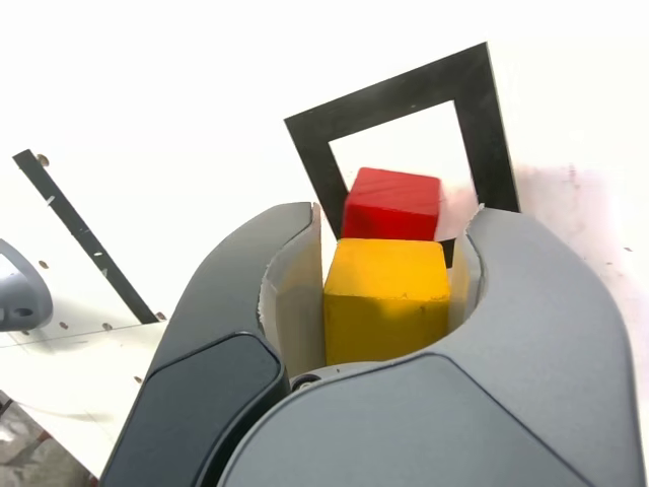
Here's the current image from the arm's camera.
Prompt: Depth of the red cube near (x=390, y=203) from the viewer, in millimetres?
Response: Estimated at 172 mm.

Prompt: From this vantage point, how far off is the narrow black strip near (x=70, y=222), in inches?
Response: I'd estimate 11.0 in.

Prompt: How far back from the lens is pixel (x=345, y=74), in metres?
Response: Roughly 0.181 m.

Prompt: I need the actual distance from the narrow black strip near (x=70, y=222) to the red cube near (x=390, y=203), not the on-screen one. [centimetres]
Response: ~23.4 cm

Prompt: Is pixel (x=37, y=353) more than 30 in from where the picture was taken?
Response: no

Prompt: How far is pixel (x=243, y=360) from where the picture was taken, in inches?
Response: I'd estimate 2.8 in.

